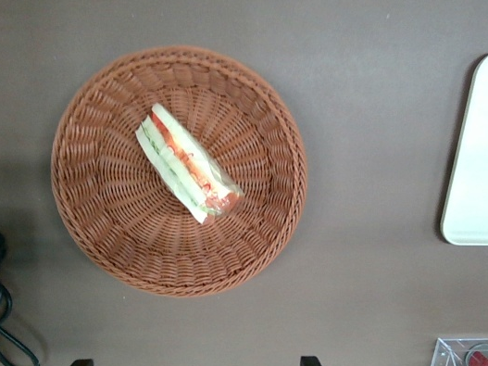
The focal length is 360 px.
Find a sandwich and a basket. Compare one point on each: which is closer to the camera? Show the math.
Sandwich: at (186, 163), depth ~ 37.1 cm
Basket: at (99, 225), depth ~ 44.9 cm
Compare the depths: 37.1 < 44.9
Closer: sandwich
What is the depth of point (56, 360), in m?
0.532
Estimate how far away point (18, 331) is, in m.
0.512
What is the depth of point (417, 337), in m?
0.585
